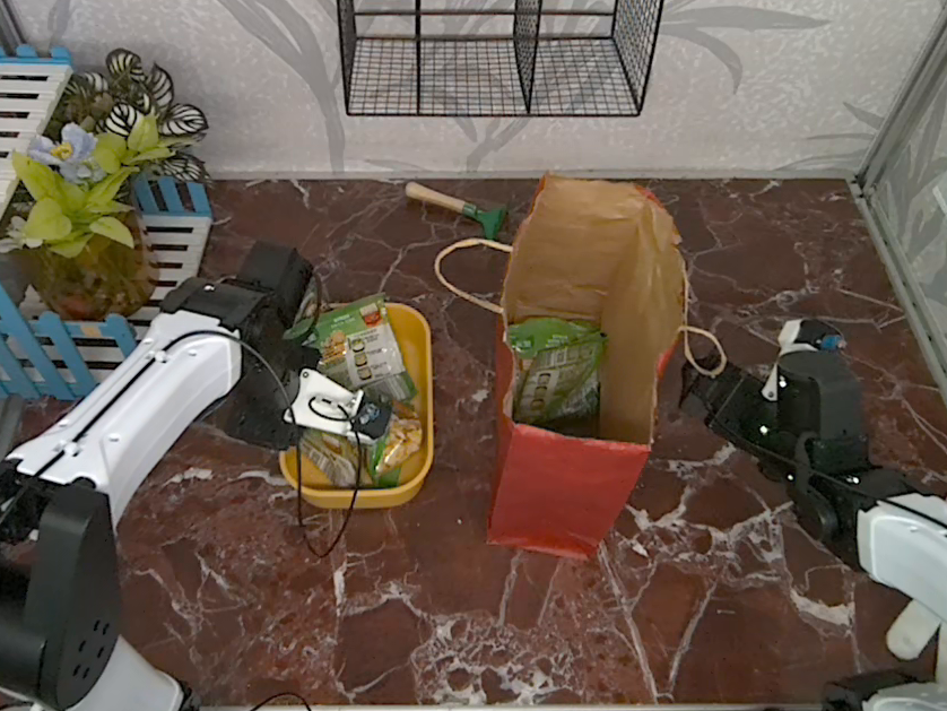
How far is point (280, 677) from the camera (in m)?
0.807
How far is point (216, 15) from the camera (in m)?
1.064
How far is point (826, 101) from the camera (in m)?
1.185
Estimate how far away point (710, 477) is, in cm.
94.1
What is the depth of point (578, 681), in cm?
80.6
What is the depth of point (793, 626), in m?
0.839
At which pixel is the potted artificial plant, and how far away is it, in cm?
(84, 223), 85.1 cm
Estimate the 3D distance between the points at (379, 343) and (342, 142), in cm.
36.1
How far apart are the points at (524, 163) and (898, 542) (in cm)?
78.1
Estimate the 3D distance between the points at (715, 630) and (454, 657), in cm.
26.4
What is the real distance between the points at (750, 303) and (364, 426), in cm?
58.9
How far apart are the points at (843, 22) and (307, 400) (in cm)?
84.4
